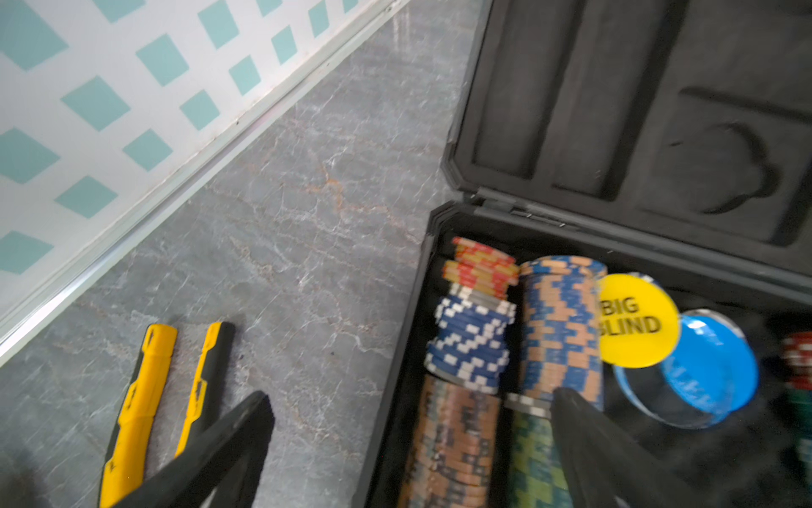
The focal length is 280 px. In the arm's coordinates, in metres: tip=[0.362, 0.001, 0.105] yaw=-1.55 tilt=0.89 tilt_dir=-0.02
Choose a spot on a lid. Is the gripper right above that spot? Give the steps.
Lid: pixel (635, 111)
Where the gripper would land: (403, 397)
Offset right in the picture ≈ 0.139 m
Offset up in the picture ≈ 0.148 m
Picture right, in the arm's axes = (cos(yaw), sin(yaw)) = (cos(-1.55), sin(-1.55)) = (0.021, -1.000)
Picture up, in the arm's axes = (-sin(yaw), cos(yaw)) = (1.000, 0.021)
Move = offset right × picture right + offset up × picture up = 0.139 × (0.021, -1.000) + 0.148 × (1.000, 0.021) = (0.151, -0.136) m
New position = tip + move = (0.362, 0.001) + (0.151, -0.136) = (0.513, -0.135) m
Length of the move = √(0.151² + (-0.136)²) = 0.203 m
Lined up (within 0.02 m)? 0.203 ≥ 0.02, so no
